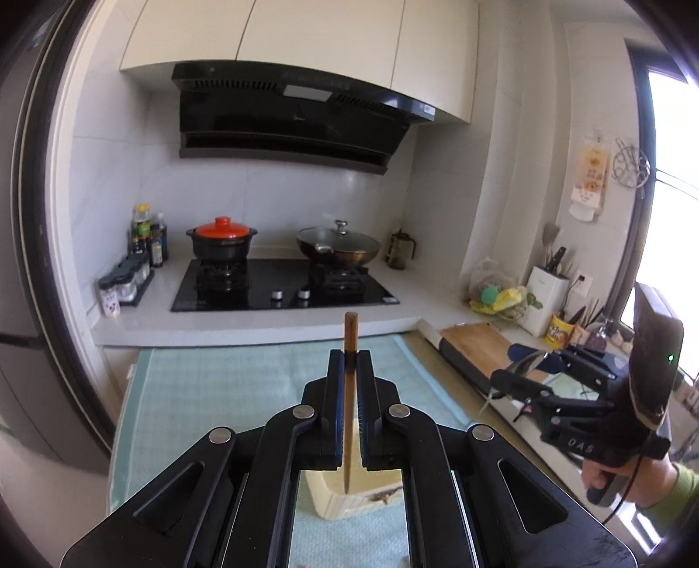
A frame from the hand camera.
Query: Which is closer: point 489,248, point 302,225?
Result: Point 489,248, it seems.
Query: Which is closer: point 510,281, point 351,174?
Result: Point 510,281, it seems.
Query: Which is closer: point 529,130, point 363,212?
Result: Point 529,130, it seems.
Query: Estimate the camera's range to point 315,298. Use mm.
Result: Close to 870 mm.
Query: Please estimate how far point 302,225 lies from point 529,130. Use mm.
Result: It's about 1075 mm.
